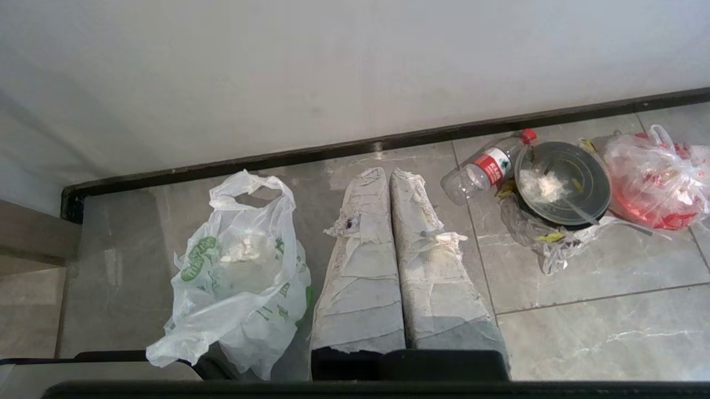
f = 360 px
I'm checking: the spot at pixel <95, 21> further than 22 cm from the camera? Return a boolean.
True

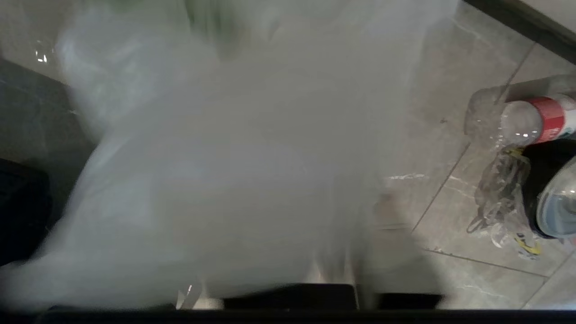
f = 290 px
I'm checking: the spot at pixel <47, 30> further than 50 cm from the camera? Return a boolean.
False

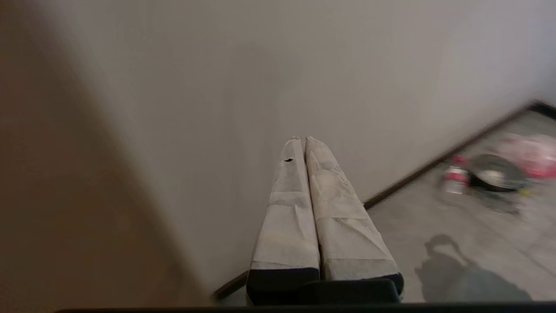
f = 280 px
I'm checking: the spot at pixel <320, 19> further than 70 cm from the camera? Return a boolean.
False

